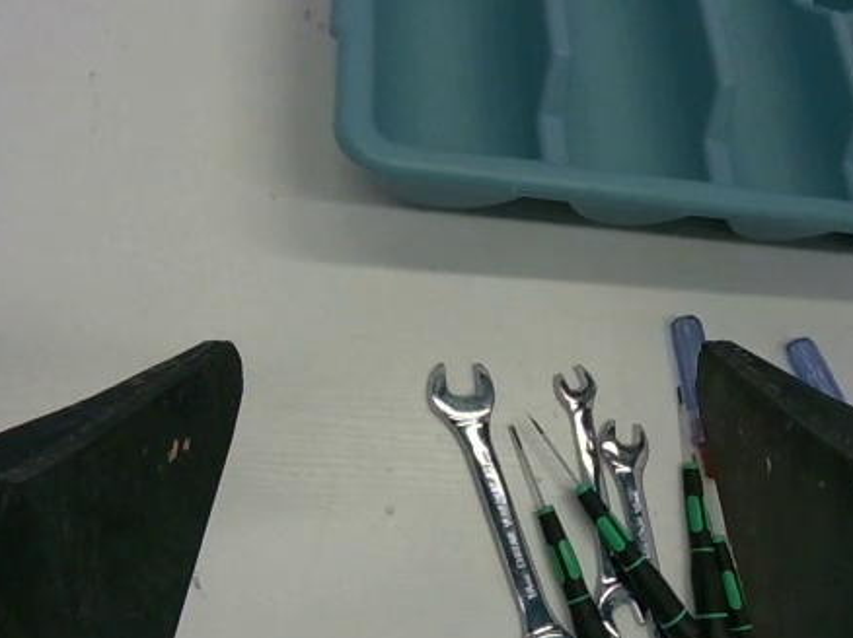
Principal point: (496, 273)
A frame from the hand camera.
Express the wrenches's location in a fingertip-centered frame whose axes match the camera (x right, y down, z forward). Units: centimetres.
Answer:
0.8, 11.8, 25.3
